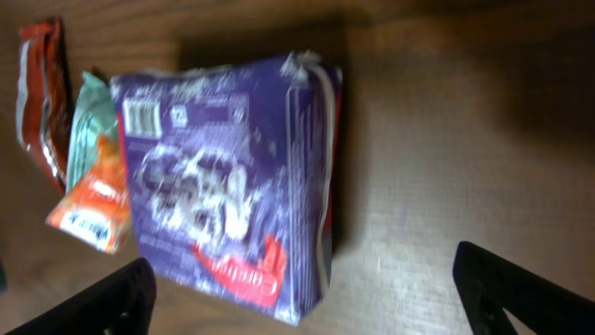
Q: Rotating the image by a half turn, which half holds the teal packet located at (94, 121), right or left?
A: Right
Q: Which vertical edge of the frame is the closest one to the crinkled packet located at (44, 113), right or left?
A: Left
